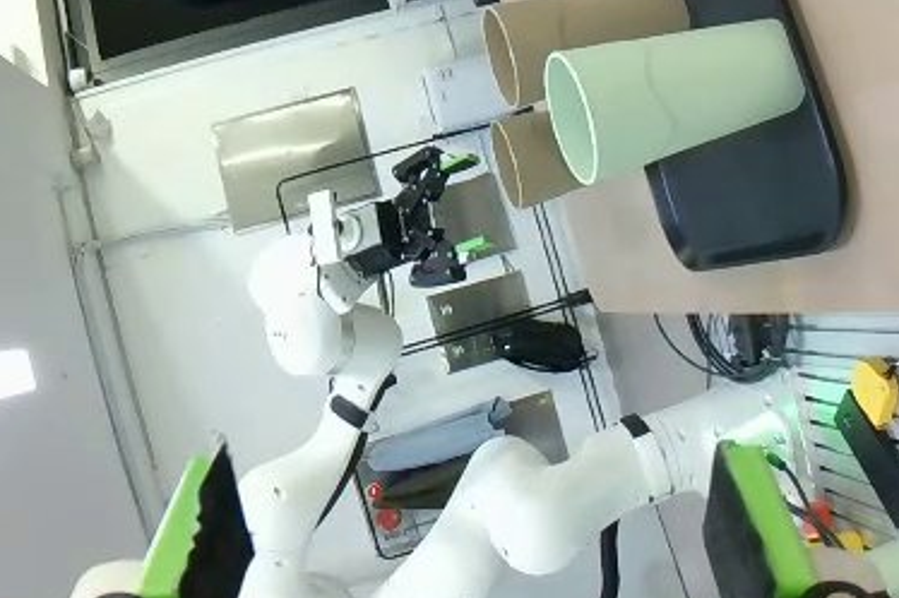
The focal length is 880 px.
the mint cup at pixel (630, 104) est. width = 72 millimeters
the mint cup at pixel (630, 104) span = 166 millimeters
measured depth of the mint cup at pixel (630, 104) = 510 millimeters
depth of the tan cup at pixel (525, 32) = 653 millimeters
